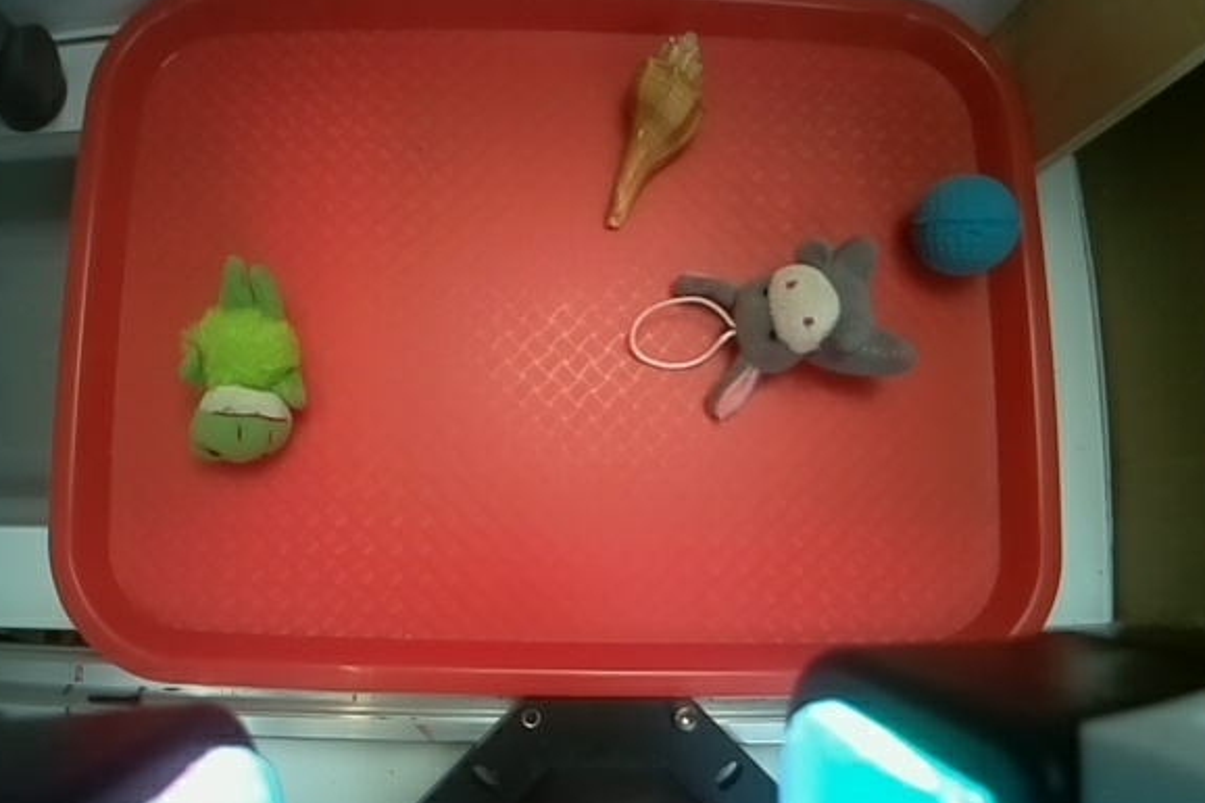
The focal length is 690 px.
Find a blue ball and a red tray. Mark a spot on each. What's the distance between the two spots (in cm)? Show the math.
Blue ball: at (966, 222), depth ≈ 27.9 cm
Red tray: at (530, 595), depth ≈ 29.1 cm
Offset across the image ≈ 24.2 cm
Depth offset = 29.1 − 27.9 = 1.2 cm
Distance = √(offset across the image² + depth offset²) = √(24.2² + 1.2²) = 24.2 cm
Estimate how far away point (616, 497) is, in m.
0.294
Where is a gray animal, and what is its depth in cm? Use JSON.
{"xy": [803, 328], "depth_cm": 26.5}
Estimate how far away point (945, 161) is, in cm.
30.8
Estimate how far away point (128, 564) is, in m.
0.293
